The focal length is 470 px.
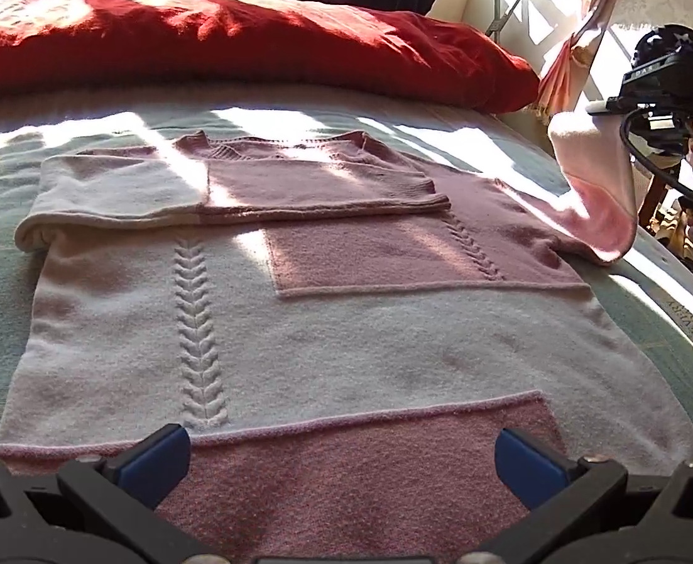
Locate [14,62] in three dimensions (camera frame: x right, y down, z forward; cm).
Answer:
(-50.2, -34.9, 52.5)

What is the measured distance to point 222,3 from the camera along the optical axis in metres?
0.727

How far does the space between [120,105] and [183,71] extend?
145 mm

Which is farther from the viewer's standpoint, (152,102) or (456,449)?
(152,102)

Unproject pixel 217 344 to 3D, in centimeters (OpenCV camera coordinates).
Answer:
(-7.1, 3.4, 24.8)

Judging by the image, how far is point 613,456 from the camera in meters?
0.251

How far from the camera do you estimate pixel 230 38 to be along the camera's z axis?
0.677 meters

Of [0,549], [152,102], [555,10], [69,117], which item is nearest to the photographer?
[0,549]

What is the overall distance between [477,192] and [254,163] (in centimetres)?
24.7

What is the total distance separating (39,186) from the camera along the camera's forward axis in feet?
1.109

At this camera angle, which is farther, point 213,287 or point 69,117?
point 69,117

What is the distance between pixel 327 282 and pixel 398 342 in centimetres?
6.4

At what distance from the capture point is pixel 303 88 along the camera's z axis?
76.4cm

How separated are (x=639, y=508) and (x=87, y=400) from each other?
0.729 feet

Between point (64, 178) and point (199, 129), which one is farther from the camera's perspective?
point (199, 129)

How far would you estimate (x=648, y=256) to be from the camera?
0.562 metres

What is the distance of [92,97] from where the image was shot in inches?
22.90

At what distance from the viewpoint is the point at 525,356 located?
0.300m

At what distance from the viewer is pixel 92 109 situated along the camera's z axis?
0.544 meters

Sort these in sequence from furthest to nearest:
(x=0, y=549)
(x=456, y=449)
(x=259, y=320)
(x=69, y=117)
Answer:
1. (x=69, y=117)
2. (x=259, y=320)
3. (x=456, y=449)
4. (x=0, y=549)

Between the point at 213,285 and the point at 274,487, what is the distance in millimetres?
140

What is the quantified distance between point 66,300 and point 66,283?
1.6 cm

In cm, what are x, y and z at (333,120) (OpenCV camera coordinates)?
(-1.8, -23.2, 64.5)
